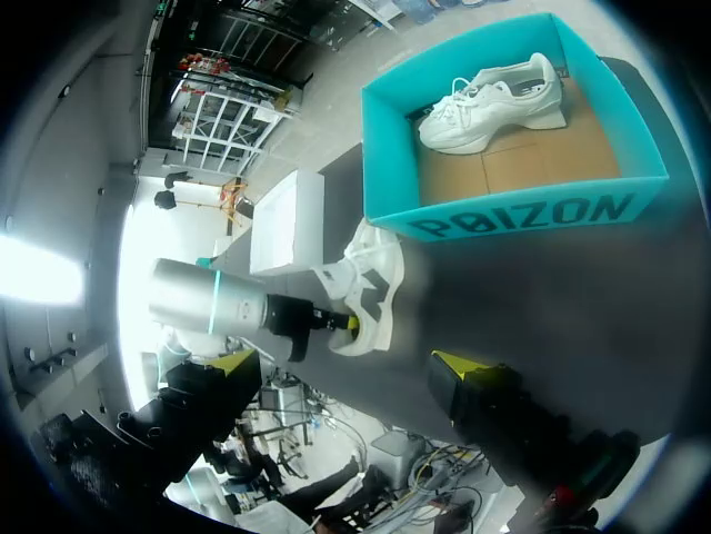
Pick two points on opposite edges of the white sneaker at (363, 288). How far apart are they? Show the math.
True span ≈ 23.3 cm
Opposite edges: (353, 237), (376, 348)
Apparent span = sqrt((376 - 353)^2 + (348 - 237)^2) = 113 px
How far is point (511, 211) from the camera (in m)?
0.215
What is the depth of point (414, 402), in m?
0.407
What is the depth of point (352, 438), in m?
1.595
